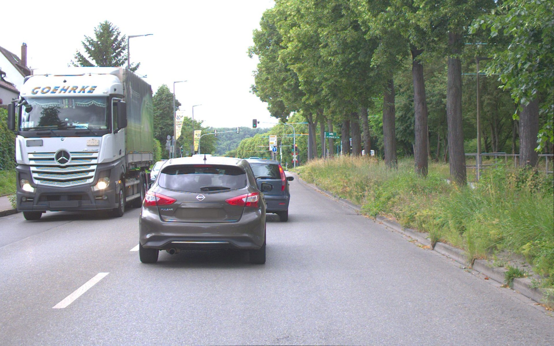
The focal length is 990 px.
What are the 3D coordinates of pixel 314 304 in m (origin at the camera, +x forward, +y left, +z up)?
(10.36, -0.41, -1.40)

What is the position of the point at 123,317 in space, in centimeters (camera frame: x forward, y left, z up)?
(936, 144, -139)

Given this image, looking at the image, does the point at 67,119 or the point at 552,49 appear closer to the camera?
the point at 552,49

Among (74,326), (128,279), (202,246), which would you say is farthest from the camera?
(202,246)

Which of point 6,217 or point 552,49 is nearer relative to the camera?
point 552,49

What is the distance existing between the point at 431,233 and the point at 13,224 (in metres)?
10.5

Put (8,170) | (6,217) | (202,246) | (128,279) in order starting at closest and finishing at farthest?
(128,279)
(202,246)
(6,217)
(8,170)

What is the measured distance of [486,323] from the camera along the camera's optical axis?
9.21m

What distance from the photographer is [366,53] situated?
4480 centimetres

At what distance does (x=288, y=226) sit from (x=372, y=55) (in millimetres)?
17824

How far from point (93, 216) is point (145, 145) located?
12.5 feet

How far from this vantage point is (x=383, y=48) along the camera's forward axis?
125 feet

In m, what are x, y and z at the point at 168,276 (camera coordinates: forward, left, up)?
(12.82, 1.38, -1.37)

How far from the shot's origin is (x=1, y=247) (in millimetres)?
17476

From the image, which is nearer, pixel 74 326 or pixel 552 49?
pixel 74 326

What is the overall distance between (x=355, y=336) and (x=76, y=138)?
1737 cm

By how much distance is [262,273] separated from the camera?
514 inches

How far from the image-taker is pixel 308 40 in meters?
41.1

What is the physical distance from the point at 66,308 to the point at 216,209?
3.54 m

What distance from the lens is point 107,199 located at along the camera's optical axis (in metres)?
24.9

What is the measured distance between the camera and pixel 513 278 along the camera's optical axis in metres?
11.8

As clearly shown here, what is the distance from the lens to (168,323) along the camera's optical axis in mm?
9029

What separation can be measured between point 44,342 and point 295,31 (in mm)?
36541
